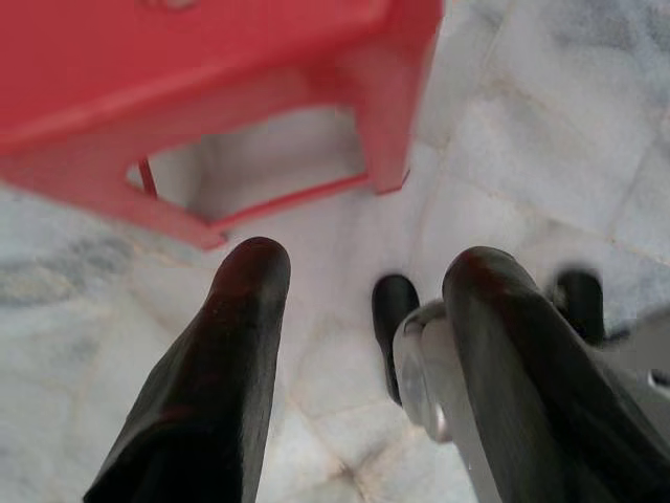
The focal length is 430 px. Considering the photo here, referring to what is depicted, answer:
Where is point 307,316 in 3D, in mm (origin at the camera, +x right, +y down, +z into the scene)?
(-50, 98, 636)

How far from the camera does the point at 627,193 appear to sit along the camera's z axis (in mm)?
631

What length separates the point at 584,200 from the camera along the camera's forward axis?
0.633m

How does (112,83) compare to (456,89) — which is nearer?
(112,83)

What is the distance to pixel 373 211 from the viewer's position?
633 millimetres

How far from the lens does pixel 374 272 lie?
636 mm

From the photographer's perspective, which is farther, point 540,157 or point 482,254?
point 540,157

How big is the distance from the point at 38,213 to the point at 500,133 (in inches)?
27.72

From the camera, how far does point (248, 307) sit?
73 millimetres

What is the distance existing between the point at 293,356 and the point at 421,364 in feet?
1.249

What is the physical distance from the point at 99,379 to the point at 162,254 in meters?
0.219

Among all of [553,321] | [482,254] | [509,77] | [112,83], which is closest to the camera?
[553,321]

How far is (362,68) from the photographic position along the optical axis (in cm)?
22.2

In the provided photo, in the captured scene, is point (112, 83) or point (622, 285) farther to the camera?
point (622, 285)

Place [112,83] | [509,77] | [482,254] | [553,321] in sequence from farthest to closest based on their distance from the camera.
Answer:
[509,77] > [112,83] > [482,254] > [553,321]

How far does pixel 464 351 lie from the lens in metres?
0.094

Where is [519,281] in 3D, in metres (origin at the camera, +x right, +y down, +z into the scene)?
(0.035, 0.006, 0.084)

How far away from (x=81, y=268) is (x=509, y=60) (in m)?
0.713

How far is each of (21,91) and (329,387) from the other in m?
0.537

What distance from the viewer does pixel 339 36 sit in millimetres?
198

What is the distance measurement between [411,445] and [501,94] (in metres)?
0.541

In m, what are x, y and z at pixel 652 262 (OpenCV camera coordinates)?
(0.466, 0.017, 0.634)

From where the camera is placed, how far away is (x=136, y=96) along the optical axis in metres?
0.202
